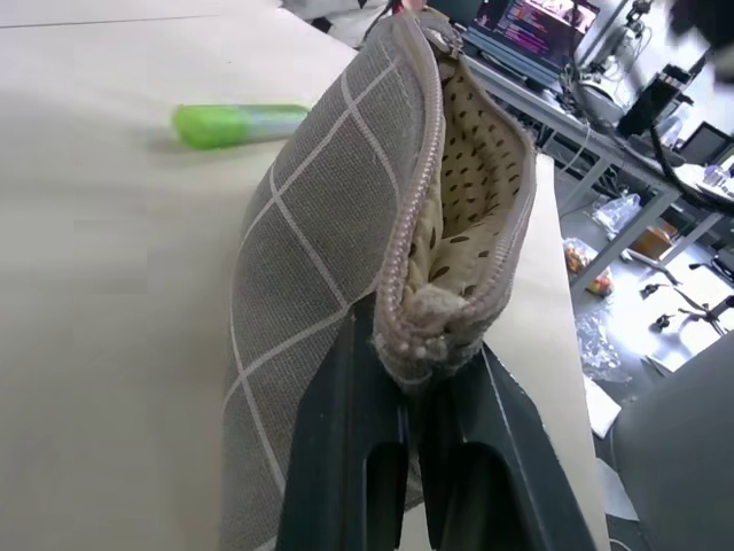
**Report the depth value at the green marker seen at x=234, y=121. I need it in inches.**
Around 10.5 in.

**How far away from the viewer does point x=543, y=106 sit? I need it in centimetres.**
Around 112.4 cm.

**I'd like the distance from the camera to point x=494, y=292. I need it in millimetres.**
Around 66 mm.

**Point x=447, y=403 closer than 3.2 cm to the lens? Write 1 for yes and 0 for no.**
0

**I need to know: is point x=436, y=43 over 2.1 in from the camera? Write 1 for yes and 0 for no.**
1

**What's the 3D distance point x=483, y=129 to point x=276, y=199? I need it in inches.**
Around 2.6 in.

